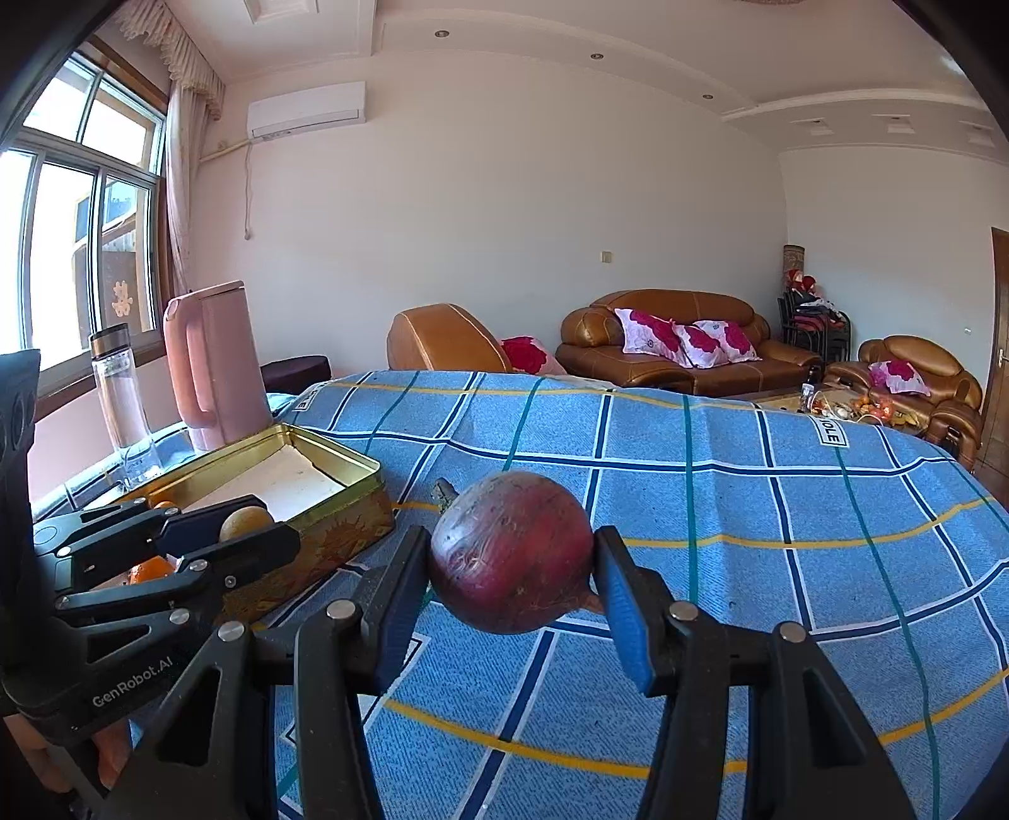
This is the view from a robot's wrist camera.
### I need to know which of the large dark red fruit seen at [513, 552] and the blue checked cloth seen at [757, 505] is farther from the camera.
the blue checked cloth

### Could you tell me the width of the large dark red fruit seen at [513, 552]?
4.7 cm

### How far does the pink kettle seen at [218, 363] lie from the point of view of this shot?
38.6 cm

